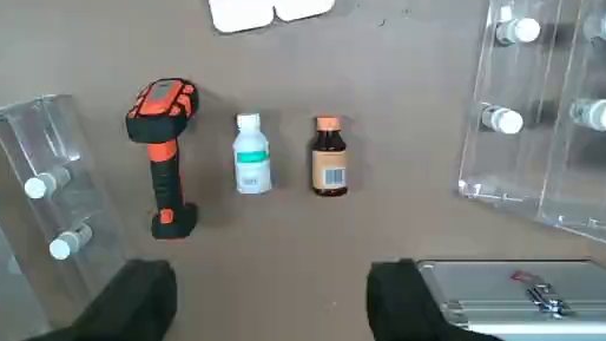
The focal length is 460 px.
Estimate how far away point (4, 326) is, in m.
0.582
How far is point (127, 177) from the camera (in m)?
0.618
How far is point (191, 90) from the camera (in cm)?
56.9
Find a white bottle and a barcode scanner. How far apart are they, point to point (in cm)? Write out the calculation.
White bottle: pixel (249, 146), depth ≈ 56.4 cm
Barcode scanner: pixel (165, 105), depth ≈ 52.7 cm
Offset in the image plane ≈ 10.5 cm
Depth offset = 56.4 - 52.7 = 3.7 cm
Total distance = √(offset in the image plane² + depth offset²) = √(10.5² + 3.7²) = 11.1 cm
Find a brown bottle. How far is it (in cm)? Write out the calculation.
Location: (328, 149)
Edge pixels: (328, 117), (330, 196)
Apparent size = √((330 - 328)² + (196 - 117)²) = 79 px
Real size ≈ 9.8 cm
Depth = focal length · real size / apparent size = 460 · 9.8 / 79 = 57.1 cm
